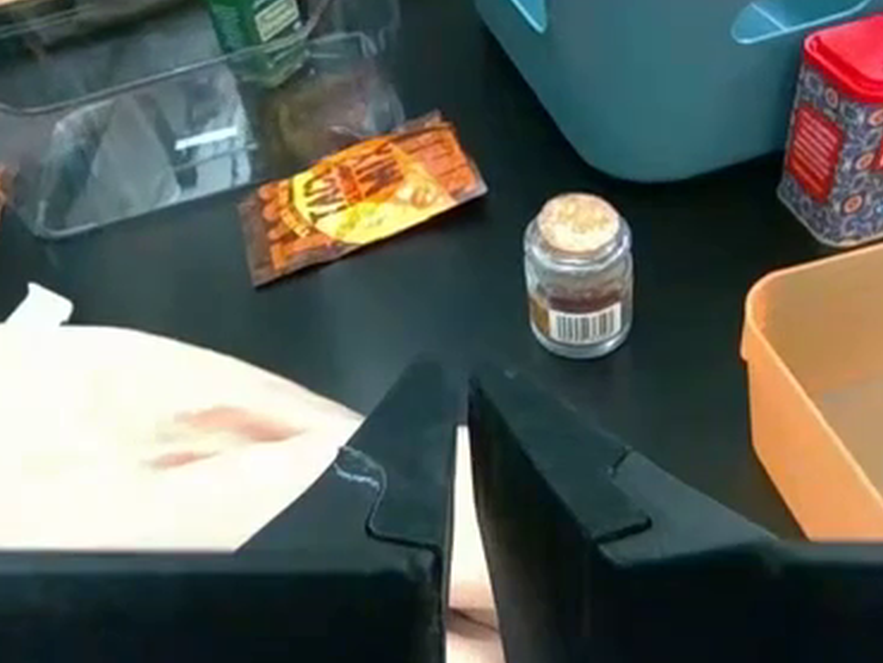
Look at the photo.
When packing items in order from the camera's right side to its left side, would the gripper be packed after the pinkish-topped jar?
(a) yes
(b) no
a
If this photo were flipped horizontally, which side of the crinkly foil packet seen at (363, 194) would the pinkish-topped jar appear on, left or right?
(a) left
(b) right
a
